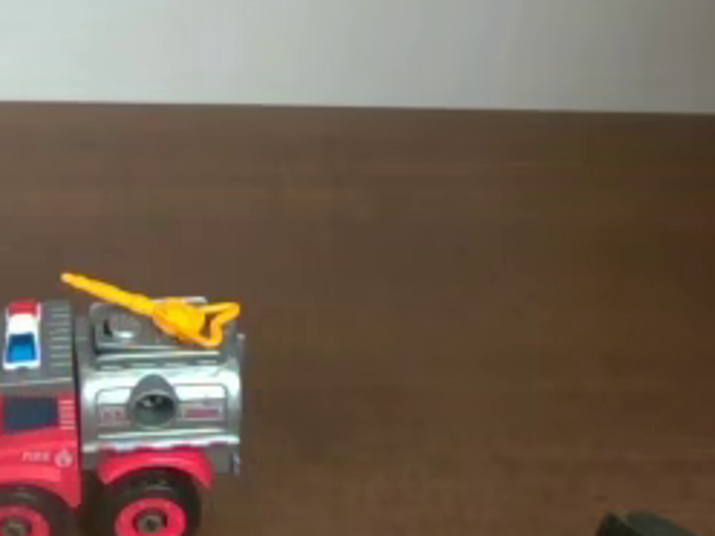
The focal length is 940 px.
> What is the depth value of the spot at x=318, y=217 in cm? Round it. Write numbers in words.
fifty centimetres
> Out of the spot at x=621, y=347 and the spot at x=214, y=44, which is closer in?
the spot at x=621, y=347
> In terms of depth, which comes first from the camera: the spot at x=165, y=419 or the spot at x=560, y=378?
the spot at x=165, y=419
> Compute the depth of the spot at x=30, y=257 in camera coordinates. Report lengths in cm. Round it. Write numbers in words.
forty-three centimetres
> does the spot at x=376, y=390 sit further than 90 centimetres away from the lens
no
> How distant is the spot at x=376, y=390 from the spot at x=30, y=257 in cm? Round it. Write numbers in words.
eighteen centimetres
